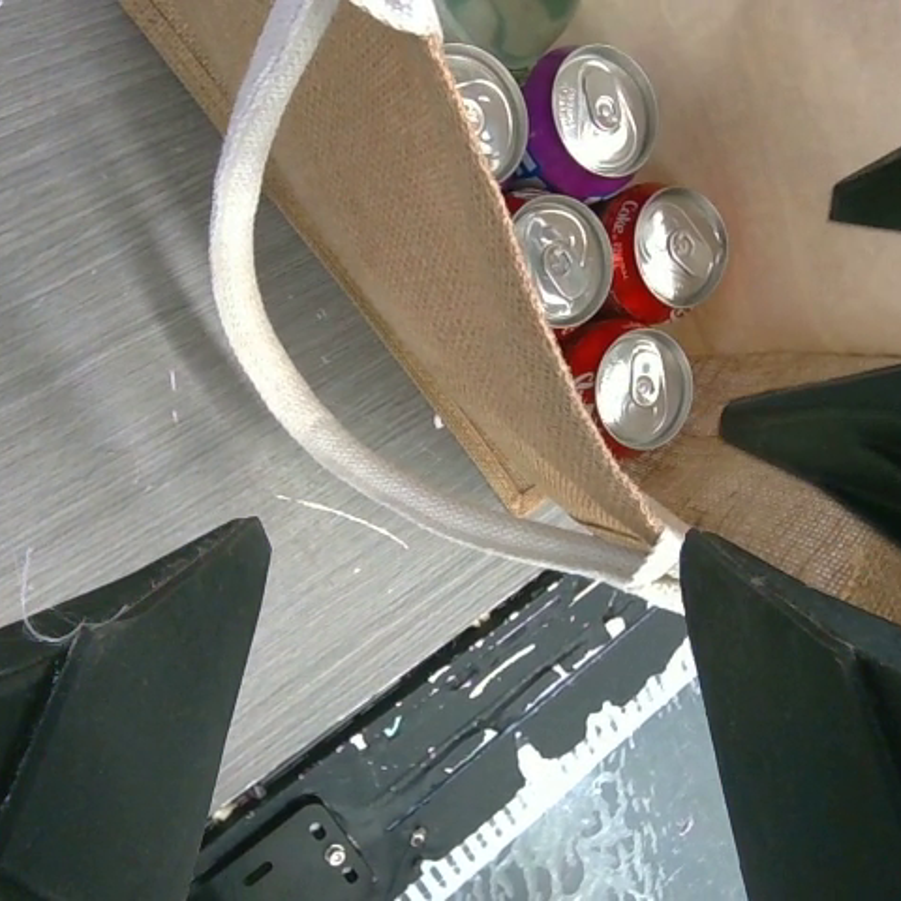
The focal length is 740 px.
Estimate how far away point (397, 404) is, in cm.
39.8
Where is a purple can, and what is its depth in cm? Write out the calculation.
Position in the image: (592, 107)
Edge pixels: (582, 197), (595, 46)
Size in pixels = sqrt((595 - 582)**2 + (197 - 46)**2) = 152 px
Real size ~ 6.0 cm
Depth = focal length * real size / size in pixels = 740 * 6.0 / 152 = 29.2 cm
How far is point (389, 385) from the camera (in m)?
0.395
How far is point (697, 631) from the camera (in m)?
0.139
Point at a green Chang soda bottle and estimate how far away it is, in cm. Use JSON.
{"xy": [526, 36], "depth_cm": 28.8}
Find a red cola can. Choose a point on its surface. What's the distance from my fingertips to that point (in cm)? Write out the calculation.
Where the fingertips would meet: at (471, 538), depth ~ 14.9 cm
Red cola can: at (635, 383), depth ~ 32.2 cm
Ahead = object depth - fingertip depth = 32.2 - 14.9 = 17.3 cm
Right of the fingertips ~ 6.9 cm
Down from the fingertips ~ -4.8 cm
Straight-line distance = sqrt(ahead**2 + right**2 + down**2) = sqrt(17.3**2 + 6.9**2 + (-4.8)**2) = 19.2 cm
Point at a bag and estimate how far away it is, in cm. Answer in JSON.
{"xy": [779, 98], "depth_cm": 30.4}
